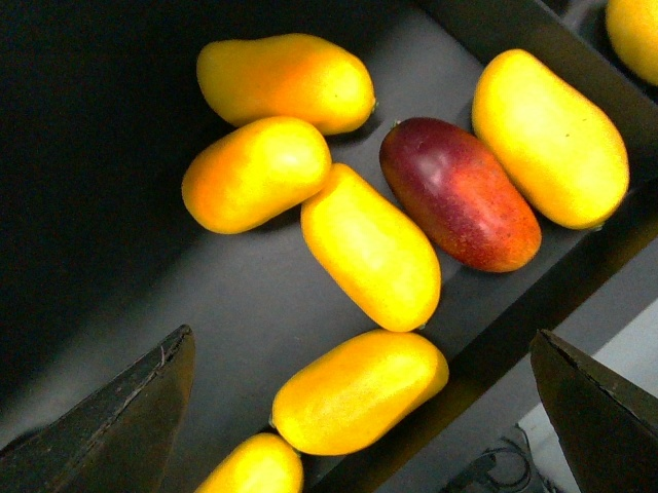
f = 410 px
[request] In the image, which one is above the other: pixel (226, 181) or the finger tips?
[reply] Pixel (226, 181)
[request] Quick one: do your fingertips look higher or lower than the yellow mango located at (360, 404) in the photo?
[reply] Higher
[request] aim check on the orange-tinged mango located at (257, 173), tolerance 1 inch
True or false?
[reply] False
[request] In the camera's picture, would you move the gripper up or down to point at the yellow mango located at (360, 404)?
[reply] down
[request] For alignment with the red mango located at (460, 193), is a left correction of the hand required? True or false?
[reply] False
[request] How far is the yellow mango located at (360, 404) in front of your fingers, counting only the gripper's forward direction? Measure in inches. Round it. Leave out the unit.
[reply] 4
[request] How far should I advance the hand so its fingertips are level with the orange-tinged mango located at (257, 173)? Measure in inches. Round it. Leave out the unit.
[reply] 6
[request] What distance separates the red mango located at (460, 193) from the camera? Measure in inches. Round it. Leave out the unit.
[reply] 9
